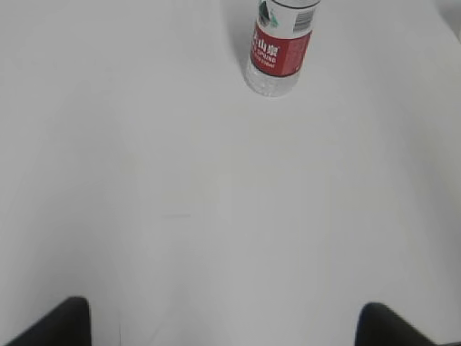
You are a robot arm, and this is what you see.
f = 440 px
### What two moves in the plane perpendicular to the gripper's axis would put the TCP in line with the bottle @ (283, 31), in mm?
Move 58 millimetres right and 72 millimetres up.

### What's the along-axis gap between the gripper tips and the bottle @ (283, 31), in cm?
37.2 centimetres from the fingertips.

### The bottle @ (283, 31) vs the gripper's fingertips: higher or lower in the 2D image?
In the 2D image, the bottle @ (283, 31) appears higher than the gripper's fingertips.

